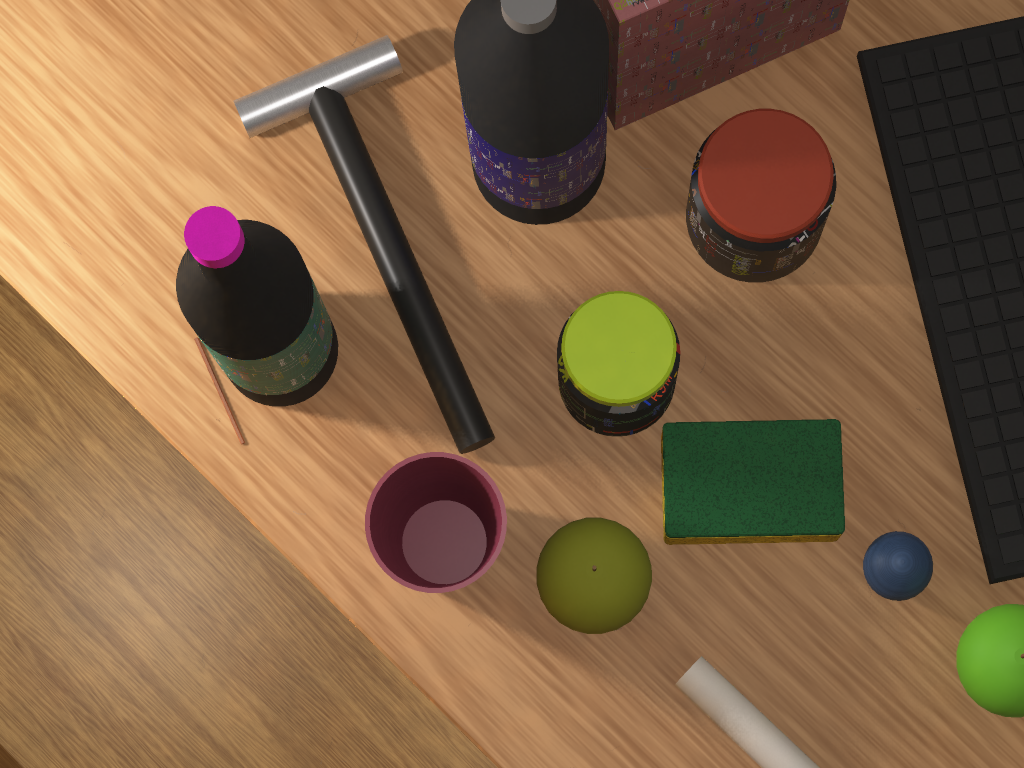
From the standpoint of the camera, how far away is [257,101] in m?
1.619

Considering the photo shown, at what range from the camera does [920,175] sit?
1.606 meters

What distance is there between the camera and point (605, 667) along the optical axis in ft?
5.146

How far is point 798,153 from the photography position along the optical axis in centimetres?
151.6

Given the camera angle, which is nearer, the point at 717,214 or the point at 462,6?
the point at 717,214

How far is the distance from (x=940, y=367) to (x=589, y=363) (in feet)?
0.801

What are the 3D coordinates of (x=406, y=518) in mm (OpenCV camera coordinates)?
(-67, 86, 1579)

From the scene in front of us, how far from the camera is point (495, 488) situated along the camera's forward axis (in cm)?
149.4

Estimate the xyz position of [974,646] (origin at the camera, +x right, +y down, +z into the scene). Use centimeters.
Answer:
(28.2, 16.0, 151.2)

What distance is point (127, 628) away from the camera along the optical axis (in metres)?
2.298

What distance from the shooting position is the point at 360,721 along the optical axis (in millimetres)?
2275

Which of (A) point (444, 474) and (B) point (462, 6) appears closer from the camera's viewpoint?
(A) point (444, 474)

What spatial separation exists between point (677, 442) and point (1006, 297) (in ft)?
0.770

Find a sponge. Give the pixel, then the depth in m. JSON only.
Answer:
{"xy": [752, 482], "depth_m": 1.548}

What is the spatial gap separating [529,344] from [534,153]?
0.603ft

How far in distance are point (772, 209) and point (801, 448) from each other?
0.154m

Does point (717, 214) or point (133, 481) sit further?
point (133, 481)

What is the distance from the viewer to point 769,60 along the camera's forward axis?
1.638m

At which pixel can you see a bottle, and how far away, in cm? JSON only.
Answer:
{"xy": [534, 103], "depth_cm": 138.7}
